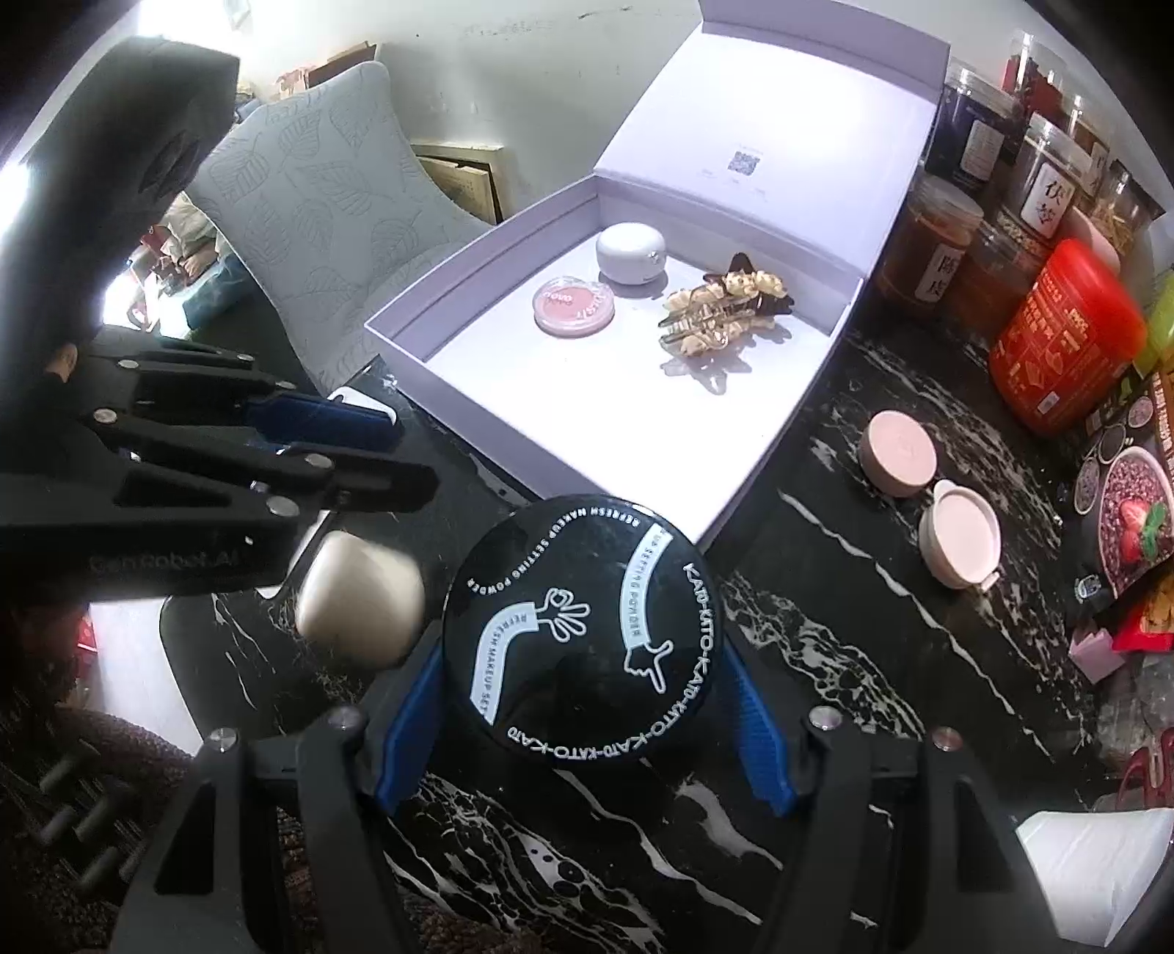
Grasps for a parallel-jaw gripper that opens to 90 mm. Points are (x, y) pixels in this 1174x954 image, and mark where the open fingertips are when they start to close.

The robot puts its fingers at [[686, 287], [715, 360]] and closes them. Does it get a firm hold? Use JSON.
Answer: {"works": true}

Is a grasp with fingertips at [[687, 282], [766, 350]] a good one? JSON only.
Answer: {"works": true}

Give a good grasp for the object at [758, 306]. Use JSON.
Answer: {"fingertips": [[684, 282], [768, 353]]}

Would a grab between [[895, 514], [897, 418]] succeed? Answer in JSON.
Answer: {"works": true}

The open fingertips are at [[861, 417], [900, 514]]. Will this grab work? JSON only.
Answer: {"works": true}

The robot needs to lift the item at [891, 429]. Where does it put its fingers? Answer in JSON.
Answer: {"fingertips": [[836, 464], [938, 460]]}

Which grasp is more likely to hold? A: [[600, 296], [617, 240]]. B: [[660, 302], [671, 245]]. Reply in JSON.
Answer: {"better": "A", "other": "slips"}

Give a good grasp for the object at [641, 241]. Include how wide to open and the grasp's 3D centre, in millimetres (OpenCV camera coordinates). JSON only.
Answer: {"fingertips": [[591, 252], [674, 284]], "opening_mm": 73, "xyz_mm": [36, -176, 295]}

